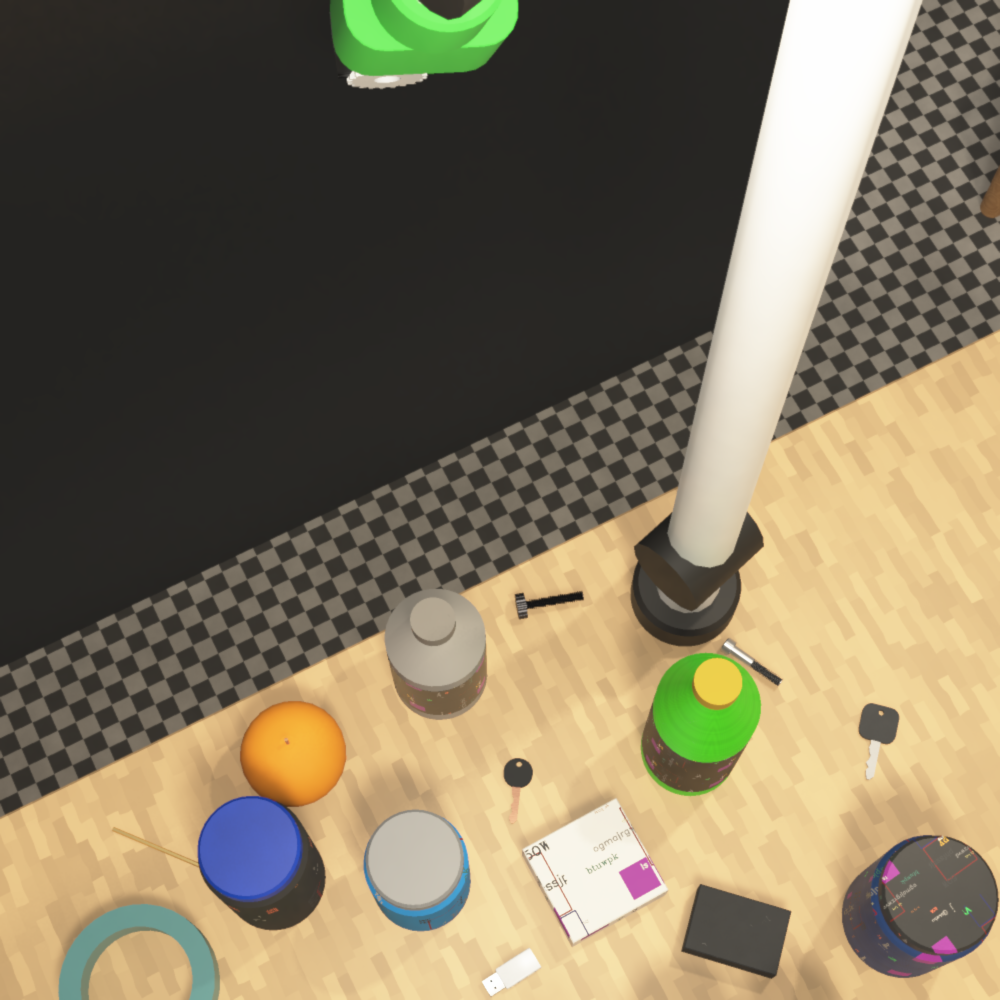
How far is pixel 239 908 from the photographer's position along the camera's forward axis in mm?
1123

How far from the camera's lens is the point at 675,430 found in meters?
2.069

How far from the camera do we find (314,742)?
1.209 metres

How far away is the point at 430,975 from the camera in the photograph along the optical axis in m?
1.218

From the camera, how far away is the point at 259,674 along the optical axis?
6.453ft

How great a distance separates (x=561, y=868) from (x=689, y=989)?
121mm

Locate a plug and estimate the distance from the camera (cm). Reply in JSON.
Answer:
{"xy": [512, 972], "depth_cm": 121.0}

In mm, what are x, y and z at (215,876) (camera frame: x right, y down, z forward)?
(-179, 236, 1101)

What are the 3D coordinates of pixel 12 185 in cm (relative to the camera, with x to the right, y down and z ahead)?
(-33.8, -21.8, 121.7)

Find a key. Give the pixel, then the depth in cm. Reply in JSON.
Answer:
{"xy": [877, 731], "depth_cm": 127.4}

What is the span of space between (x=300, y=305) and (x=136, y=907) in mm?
582

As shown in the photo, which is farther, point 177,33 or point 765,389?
point 177,33

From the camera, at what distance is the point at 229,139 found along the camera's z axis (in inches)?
50.89

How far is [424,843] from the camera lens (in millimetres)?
1143

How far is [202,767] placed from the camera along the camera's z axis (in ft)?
4.165

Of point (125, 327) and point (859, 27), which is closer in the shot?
point (859, 27)

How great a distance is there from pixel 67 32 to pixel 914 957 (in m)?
0.794

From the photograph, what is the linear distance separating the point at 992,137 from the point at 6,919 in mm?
1565

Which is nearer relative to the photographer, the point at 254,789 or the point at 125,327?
the point at 254,789
